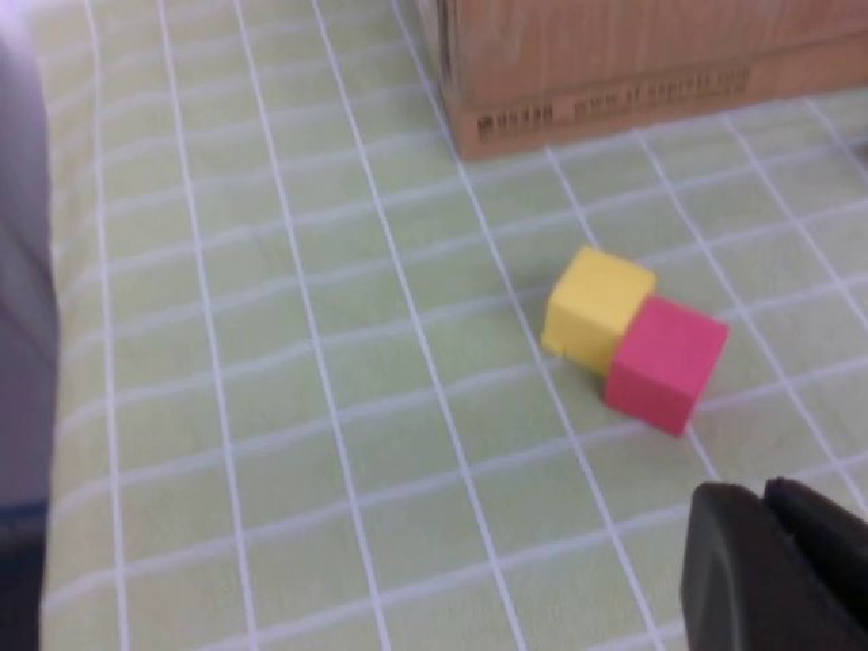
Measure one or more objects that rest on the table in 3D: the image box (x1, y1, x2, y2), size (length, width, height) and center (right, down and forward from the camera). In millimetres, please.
1. red cube block: [605, 296, 730, 435], [41, 36, 37], [97, 19, 349] mm
2. yellow cube block: [541, 247, 656, 376], [39, 35, 37], [73, -4, 367] mm

